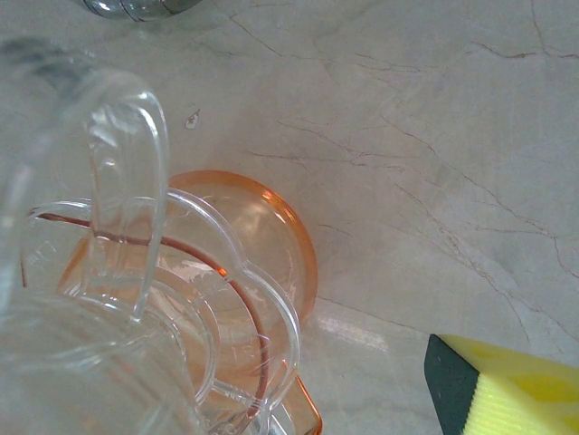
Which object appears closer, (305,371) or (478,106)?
(478,106)

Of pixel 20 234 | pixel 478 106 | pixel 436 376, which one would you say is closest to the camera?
pixel 436 376

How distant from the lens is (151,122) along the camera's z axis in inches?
7.21

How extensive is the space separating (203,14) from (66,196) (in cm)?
11.9

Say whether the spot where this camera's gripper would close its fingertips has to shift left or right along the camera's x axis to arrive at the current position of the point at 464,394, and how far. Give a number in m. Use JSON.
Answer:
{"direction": "right", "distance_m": 0.036}

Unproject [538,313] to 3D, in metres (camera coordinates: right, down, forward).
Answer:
(0.131, 0.049, 0.182)

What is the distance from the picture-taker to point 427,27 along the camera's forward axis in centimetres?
16.5

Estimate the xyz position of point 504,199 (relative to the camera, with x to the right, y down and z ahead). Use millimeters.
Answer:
(108, -9, 175)

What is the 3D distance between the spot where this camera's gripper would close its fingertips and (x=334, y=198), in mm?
102

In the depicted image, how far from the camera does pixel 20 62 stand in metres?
0.18

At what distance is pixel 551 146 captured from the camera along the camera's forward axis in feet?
0.55

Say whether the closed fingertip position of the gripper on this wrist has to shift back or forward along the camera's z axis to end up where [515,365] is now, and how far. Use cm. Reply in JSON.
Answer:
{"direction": "back", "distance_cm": 2.1}

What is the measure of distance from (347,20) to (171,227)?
13.2cm

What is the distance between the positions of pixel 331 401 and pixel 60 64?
0.762ft

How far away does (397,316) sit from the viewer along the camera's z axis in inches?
7.42

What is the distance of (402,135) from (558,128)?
7.3 cm

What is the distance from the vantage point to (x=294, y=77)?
0.17 m

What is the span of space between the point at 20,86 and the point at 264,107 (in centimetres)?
13.0

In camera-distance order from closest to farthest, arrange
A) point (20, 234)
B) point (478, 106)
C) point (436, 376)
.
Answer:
1. point (436, 376)
2. point (478, 106)
3. point (20, 234)

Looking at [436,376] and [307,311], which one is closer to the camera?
[436,376]

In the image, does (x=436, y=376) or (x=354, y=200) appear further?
(x=354, y=200)

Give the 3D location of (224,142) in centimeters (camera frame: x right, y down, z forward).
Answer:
(-3.1, -3.9, 18.2)

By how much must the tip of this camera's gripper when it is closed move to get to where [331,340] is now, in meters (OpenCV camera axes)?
(0.024, 0.031, 0.101)

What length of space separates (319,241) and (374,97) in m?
0.08

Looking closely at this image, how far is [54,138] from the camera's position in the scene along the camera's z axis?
18.8cm

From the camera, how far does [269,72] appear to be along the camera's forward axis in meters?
0.17

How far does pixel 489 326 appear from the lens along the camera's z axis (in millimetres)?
185
